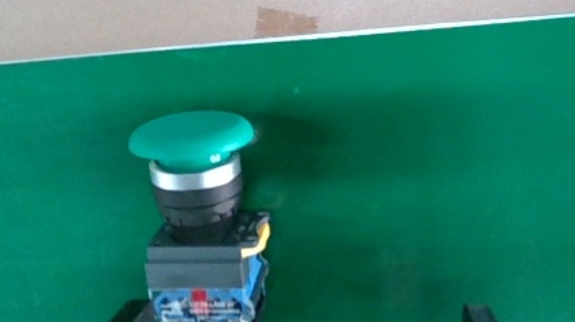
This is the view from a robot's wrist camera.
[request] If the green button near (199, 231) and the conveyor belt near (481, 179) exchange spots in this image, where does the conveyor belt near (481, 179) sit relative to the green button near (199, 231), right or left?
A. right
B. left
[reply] B.
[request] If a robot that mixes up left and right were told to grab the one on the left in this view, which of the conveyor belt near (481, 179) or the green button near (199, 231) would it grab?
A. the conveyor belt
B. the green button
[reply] A.
